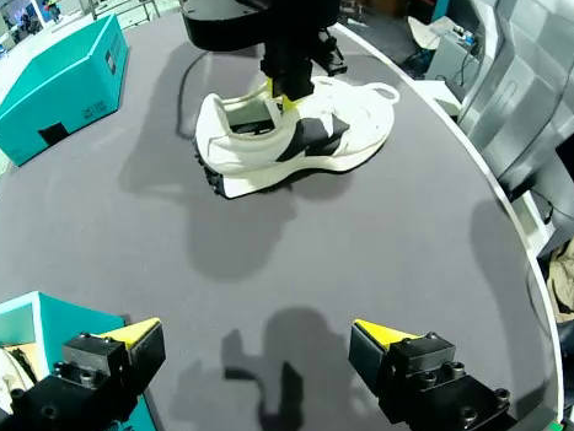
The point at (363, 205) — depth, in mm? approx. 331 mm
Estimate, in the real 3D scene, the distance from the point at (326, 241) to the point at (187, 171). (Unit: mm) approx. 210 mm
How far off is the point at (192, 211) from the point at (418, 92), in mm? approx. 521 mm
